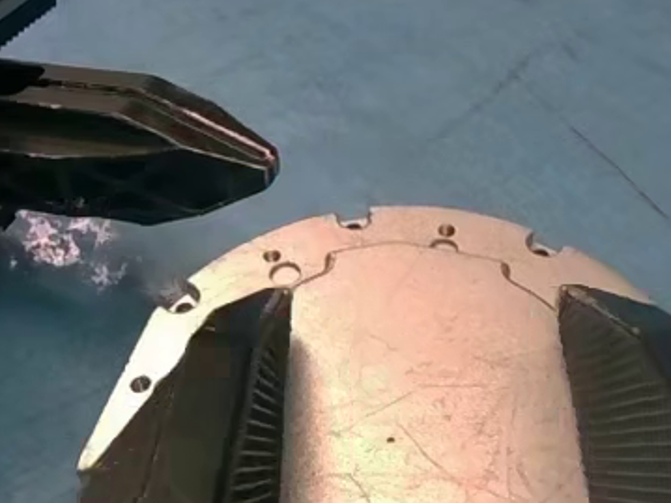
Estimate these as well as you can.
**Where along the depth axis is the surface at column 4, row 124, counting from the camera (millimeters)?**
About 144 millimetres.

**Tell me which of the surface at column 649, row 244 and the surface at column 430, row 158 is more distant from the lens.**
The surface at column 430, row 158.

**What is the true 3D distance from the surface at column 430, row 158 to the surface at column 363, row 378 (millimeters)?**
About 110 millimetres.

**Camera distance of the surface at column 496, row 83 (millimeters)?**
About 228 millimetres.

**If you stretched a string from the surface at column 649, row 244 straight to the surface at column 528, row 137, how long would it be (millimeters)?**
About 49 millimetres.

**How long would a straight line from the surface at column 329, row 395 to the surface at column 4, row 124 be (millimeters)?**
About 88 millimetres.

**which one is more distant the surface at column 329, row 395 or the surface at column 528, row 137**
The surface at column 528, row 137.

